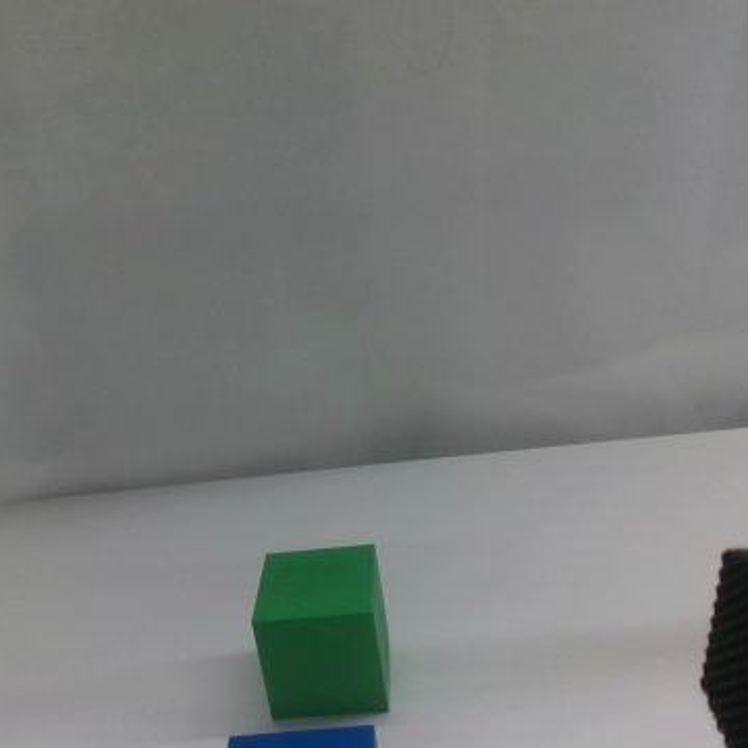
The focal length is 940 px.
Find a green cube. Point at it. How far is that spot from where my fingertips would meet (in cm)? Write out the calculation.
Where the fingertips would meet: at (334, 632), depth ≈ 11.9 cm
Green cube: at (323, 628), depth ≈ 37.3 cm
Ahead = object depth − fingertip depth = 37.3 − 11.9 = 25.4 cm
Right of the fingertips ≈ 1.1 cm
Down from the fingertips ≈ 6.7 cm
Distance = √(ahead² + right² + down²) = √(25.4² + 1.1² + 6.7²) = 26.3 cm
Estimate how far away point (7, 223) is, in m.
0.56
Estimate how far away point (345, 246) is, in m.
0.56
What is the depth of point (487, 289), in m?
0.58
